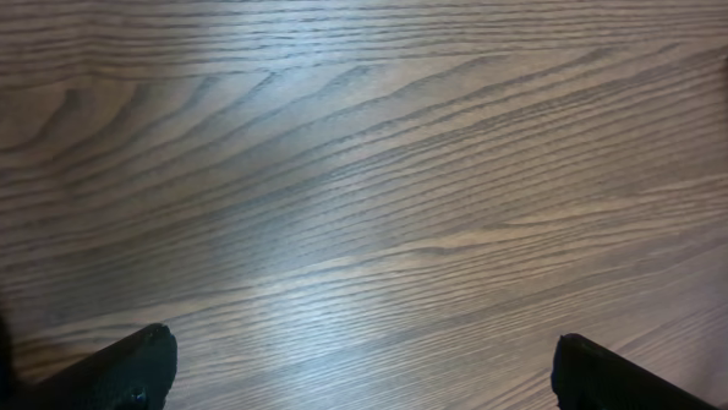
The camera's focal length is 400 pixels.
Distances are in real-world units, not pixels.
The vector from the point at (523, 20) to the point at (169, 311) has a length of 28.5 cm.
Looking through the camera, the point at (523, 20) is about 25.3 cm away.
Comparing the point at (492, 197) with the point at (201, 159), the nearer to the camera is the point at (201, 159).
